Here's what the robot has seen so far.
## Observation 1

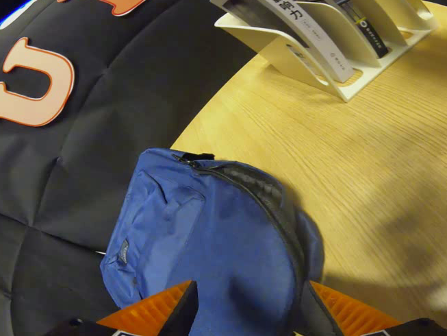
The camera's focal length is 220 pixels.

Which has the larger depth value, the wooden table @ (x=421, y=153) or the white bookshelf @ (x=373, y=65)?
The white bookshelf
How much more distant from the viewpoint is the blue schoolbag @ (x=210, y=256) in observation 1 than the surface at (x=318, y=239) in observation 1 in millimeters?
27 millimetres
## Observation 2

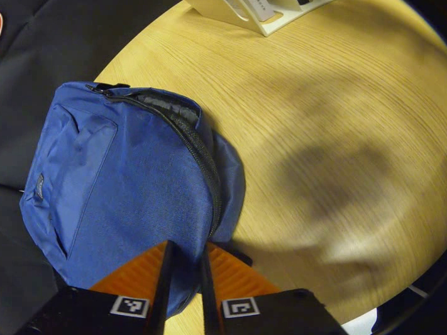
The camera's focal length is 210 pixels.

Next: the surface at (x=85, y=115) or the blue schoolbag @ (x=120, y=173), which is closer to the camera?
The blue schoolbag @ (x=120, y=173)
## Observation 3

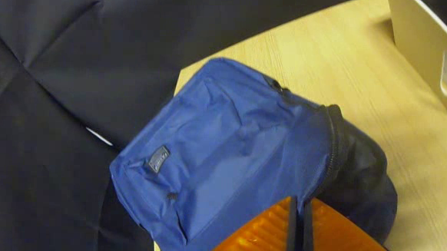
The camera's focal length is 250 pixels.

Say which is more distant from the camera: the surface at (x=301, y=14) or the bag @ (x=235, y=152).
The surface at (x=301, y=14)
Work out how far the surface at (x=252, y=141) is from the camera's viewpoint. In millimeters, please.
306 millimetres
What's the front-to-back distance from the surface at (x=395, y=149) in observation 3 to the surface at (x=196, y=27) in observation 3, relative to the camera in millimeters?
336 millimetres
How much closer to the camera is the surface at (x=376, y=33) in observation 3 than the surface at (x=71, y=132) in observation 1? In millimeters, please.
145 millimetres
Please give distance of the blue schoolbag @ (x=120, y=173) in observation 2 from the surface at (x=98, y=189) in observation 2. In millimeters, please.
39 millimetres
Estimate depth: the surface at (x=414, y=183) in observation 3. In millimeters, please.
222 millimetres
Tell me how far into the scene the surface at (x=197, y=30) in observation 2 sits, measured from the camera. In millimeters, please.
281 millimetres
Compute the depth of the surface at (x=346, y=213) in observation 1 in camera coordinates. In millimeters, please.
178 millimetres
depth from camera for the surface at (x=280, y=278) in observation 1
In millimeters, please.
138 millimetres
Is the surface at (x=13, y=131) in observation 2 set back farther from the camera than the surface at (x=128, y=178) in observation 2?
Yes
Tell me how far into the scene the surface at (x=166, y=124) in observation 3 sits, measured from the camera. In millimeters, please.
402 millimetres
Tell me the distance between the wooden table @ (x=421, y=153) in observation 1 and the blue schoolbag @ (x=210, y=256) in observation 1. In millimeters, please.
239 millimetres
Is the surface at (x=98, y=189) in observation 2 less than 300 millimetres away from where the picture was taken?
Yes
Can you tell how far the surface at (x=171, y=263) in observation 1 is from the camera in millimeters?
244 millimetres
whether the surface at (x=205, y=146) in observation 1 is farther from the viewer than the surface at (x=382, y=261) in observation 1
Yes
